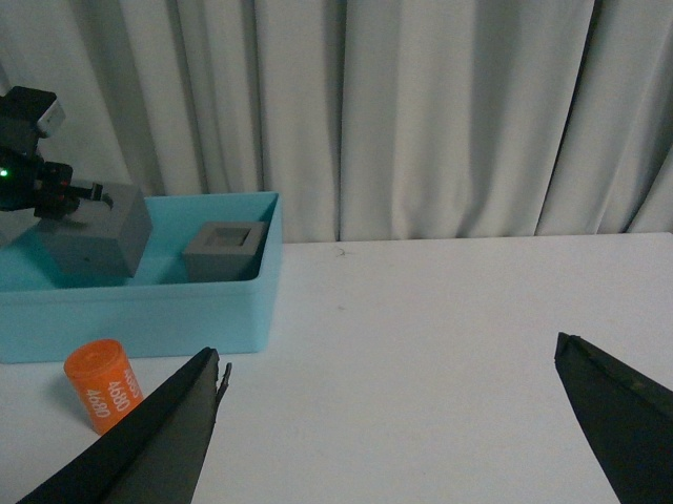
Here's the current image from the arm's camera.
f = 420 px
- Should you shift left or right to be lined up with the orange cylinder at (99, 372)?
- left
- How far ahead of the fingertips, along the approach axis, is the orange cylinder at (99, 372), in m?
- 0.176 meters
